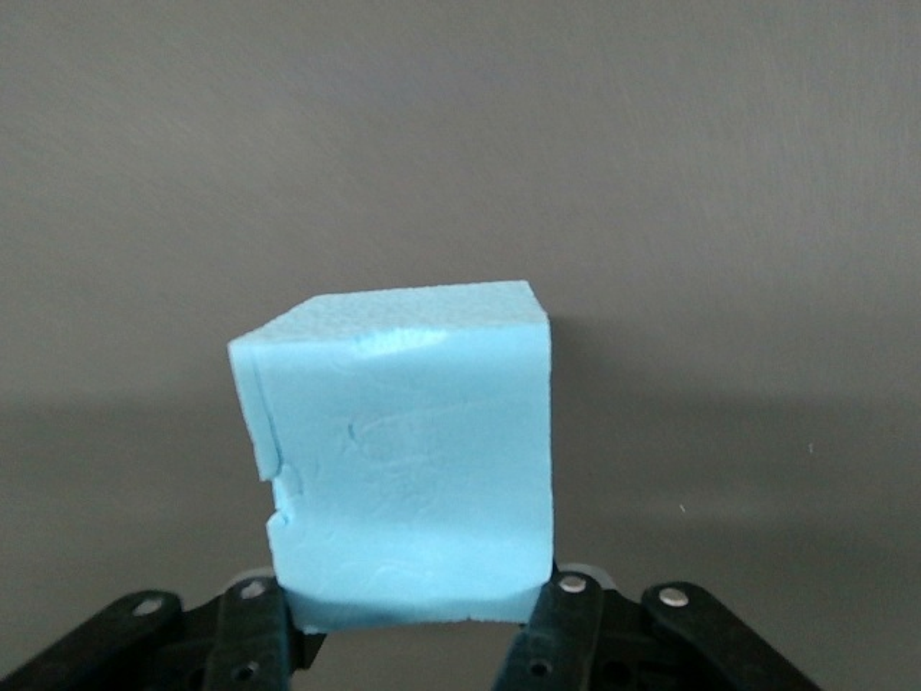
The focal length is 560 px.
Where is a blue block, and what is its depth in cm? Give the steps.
Pixel: (395, 403)
Edges: (258, 464), (548, 449)
Size in pixels = √((548 − 258)² + (464 − 449)²) = 290 px
Real size ≈ 5.1 cm
Distance from the camera = focal length × real size / size in pixels = 560 × 5.1 / 290 = 9.8 cm
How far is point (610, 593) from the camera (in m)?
0.116
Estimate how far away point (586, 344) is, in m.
0.198
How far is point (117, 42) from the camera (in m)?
0.189
